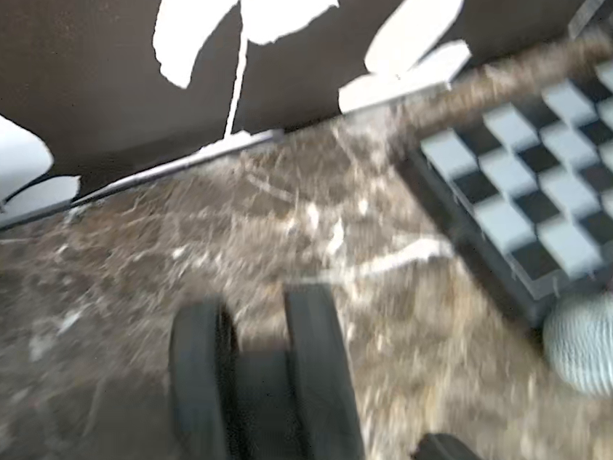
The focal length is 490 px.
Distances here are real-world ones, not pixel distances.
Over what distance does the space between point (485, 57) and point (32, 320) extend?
0.479 m

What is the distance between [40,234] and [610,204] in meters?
0.445

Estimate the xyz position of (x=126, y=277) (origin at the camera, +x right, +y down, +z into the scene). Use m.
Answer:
(-0.139, 0.035, 0.362)

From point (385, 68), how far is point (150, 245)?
261 mm

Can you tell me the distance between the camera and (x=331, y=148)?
45.6cm

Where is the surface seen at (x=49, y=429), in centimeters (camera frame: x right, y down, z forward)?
(-17.1, 12.5, 30.7)

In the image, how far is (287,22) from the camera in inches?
14.12

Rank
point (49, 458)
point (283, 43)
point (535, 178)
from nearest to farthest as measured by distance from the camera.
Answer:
point (49, 458) < point (283, 43) < point (535, 178)

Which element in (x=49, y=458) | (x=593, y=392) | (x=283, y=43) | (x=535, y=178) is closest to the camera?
(x=49, y=458)

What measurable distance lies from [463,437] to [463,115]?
0.876ft

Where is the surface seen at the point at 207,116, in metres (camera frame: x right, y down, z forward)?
(-0.083, -0.089, 0.397)

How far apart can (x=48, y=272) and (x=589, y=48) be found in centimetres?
56.7

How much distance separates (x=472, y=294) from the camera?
42.0cm

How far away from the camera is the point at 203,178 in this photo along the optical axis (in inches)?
16.30

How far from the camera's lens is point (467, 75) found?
1.738ft

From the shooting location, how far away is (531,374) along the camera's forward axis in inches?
15.88

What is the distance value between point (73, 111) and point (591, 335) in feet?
1.219

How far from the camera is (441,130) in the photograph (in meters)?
0.489

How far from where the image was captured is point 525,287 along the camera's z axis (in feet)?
1.308

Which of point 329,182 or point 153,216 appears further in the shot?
point 329,182

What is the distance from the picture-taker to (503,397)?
0.391 m

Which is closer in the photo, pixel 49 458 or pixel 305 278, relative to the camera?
pixel 49 458

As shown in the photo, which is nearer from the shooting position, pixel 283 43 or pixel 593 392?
pixel 283 43
